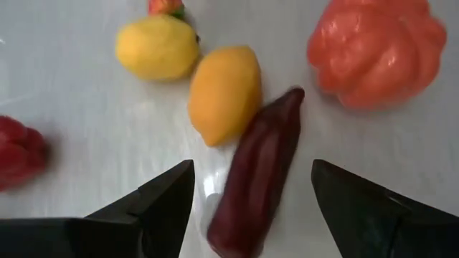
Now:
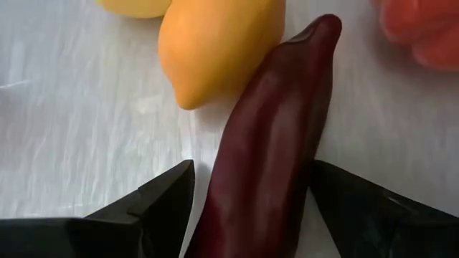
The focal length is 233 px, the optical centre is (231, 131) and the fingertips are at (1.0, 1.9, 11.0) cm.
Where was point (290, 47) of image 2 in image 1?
[273, 107]
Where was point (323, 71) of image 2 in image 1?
[293, 119]
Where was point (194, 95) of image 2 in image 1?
[216, 140]
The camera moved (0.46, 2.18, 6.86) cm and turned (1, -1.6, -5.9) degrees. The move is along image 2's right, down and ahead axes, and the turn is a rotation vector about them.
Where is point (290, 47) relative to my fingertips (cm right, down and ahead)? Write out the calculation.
In image 1: (273, 107)
Lens distortion: small
Without the rotation = (273, 107) rotated by (-1, 1.6, 5.9) degrees = (282, 116)
Shift in y = 116 - 47 = 69 px
Pixels from centre = 116 - 131 = -15 px
Depth = (focal length * move down - pixels from centre * move ahead) / shift = (233 * 2.18 - (-15) * 6.86) / 69 = (507.94 - (-102.9)) / 69 = 610.84 / 69 = 8.9 cm
Right of the camera = (x - centre x) * depth / focal length = (290 - 231) * 8.9 / 233 = 2.3 cm
Down from the camera = (y - centre y) * depth / focal length = (47 - 131) * 8.9 / 233 = -3.2 cm
Offset = (right, down, depth) - fingertips = (2.3, -3.2, 8.9) - (1.0, 1.9, 11.0) = (1.3, -5.1, -2.1) cm
Between the fingers? no
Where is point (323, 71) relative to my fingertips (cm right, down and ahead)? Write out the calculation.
In image 1: (293, 119)
Lens distortion: small
Without the rotation = (293, 119) rotated by (-1, 1.6, 5.9) degrees = (301, 130)
Shift in y = 130 - 71 = 59 px
Pixels from centre = 130 - 131 = -1 px
Depth = (focal length * move down - pixels from centre * move ahead) / shift = (233 * 2.18 - (-1) * 6.86) / 59 = (507.94 - (-6.86)) / 59 = 514.8 / 59 = 8.7 cm
Right of the camera = (x - centre x) * depth / focal length = (323 - 231) * 8.7 / 233 = 3.4 cm
Down from the camera = (y - centre y) * depth / focal length = (71 - 131) * 8.7 / 233 = -2.2 cm
Offset = (right, down, depth) - fingertips = (3.4, -2.2, 8.7) - (1.0, 1.9, 11.0) = (2.4, -4.1, -2.3) cm
Between the fingers? no
